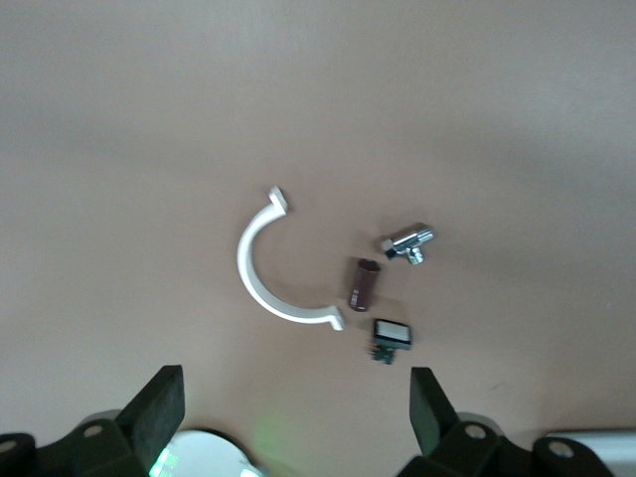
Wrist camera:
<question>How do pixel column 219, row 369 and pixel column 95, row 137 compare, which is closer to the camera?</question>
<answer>Pixel column 95, row 137, it seems.</answer>
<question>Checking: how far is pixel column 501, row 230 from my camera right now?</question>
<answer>452 mm or so.</answer>
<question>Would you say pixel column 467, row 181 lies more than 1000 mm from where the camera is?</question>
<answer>no</answer>
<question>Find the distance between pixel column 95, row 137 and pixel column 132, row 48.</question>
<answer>I get 117 mm.</answer>
